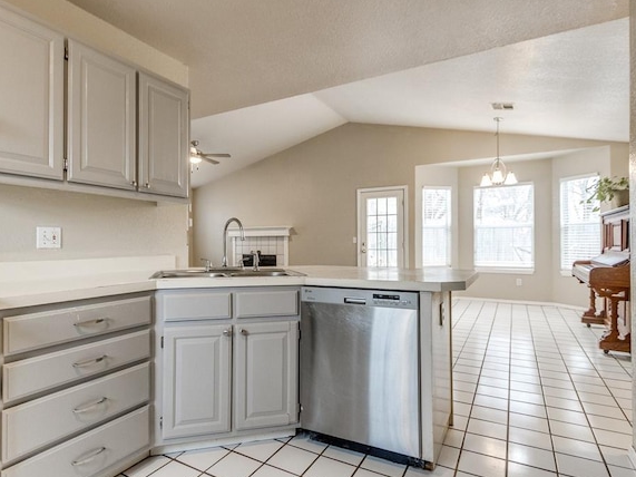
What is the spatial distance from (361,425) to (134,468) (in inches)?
42.4

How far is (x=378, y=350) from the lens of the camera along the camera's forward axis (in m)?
1.77

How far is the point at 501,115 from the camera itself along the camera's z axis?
477 centimetres

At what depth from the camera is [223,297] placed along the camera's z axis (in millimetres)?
1851

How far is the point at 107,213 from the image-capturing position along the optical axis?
7.01 feet

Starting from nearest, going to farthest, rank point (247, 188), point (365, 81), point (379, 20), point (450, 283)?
point (450, 283)
point (379, 20)
point (365, 81)
point (247, 188)

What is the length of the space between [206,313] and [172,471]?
714 mm

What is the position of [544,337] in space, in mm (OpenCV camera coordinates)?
(2510, 1093, 4123)

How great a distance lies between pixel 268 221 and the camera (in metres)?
7.67

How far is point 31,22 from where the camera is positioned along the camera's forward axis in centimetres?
153

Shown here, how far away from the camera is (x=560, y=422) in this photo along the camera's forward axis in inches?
86.1

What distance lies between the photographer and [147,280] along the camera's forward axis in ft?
5.85

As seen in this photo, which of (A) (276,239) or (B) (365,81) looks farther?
(A) (276,239)

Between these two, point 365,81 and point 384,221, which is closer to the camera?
point 365,81

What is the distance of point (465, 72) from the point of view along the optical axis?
12.0 feet

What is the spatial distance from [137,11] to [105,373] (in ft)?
5.98

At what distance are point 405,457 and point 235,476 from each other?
795 millimetres

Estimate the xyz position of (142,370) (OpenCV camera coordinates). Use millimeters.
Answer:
(-815, 611, 1719)

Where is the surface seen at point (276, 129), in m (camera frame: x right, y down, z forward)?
(-0.72, -1.91, 6.47)

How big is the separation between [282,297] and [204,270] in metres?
0.72

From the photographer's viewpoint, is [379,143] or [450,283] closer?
[450,283]

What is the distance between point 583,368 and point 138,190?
3644 mm

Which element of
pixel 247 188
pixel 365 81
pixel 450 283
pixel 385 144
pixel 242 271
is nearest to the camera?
pixel 450 283
